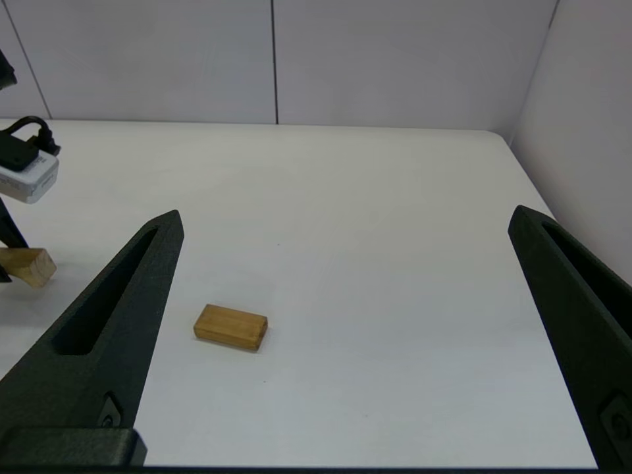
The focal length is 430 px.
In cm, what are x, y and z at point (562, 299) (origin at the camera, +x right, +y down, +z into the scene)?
(5.6, 1.4, 9.7)

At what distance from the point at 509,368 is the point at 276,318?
0.190 m

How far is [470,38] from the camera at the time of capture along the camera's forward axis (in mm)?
564

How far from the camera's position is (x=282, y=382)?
319 mm

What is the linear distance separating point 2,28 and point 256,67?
0.358 metres

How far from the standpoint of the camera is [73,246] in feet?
1.441

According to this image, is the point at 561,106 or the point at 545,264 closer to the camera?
the point at 545,264

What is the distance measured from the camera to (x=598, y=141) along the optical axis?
453 mm

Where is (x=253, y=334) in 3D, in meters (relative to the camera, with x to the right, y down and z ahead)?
(-0.049, 0.077, 0.334)

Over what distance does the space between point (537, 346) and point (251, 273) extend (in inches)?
10.01

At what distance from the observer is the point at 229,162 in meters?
0.570

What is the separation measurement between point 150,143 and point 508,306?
0.517m

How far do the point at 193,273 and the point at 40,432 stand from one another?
0.357 meters

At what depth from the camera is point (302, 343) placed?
34.6 centimetres

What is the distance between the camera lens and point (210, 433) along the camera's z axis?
0.946 ft

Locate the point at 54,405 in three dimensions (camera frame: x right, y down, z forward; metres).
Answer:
(-0.040, 0.026, 0.064)

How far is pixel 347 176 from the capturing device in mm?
543

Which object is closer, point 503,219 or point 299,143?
point 503,219

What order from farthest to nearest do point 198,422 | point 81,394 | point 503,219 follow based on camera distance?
1. point 503,219
2. point 198,422
3. point 81,394

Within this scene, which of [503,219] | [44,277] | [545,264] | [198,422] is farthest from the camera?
[503,219]

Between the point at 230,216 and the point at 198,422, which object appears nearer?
the point at 198,422

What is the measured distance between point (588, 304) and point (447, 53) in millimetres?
568

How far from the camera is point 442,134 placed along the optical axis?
63.4cm
